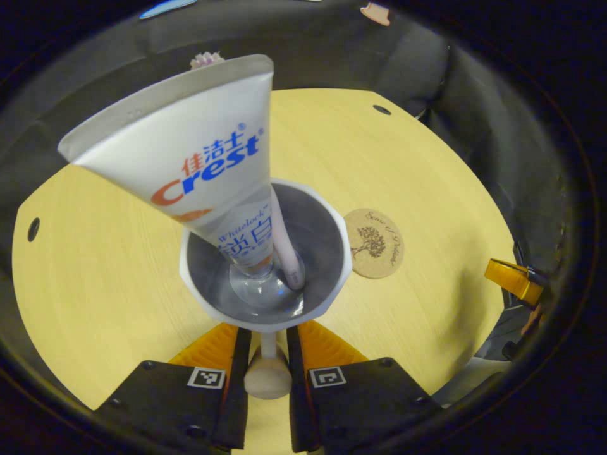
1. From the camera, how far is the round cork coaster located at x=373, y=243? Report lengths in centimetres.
27 centimetres
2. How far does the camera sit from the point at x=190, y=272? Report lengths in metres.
0.08 metres
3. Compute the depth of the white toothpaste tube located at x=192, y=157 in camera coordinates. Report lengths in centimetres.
4 centimetres
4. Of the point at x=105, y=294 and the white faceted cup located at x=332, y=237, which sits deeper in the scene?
the point at x=105, y=294
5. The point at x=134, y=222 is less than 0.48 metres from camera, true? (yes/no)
yes
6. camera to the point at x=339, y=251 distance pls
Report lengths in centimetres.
10 centimetres
